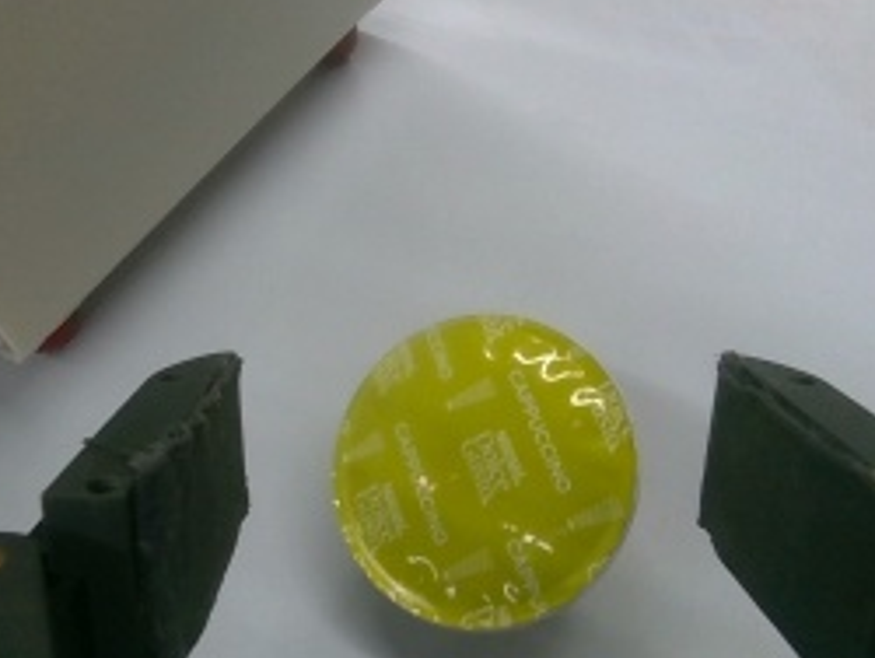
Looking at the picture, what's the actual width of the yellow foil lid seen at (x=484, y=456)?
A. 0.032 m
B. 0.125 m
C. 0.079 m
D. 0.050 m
D. 0.050 m
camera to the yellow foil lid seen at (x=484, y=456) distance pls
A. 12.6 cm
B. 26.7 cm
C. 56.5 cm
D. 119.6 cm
A. 12.6 cm
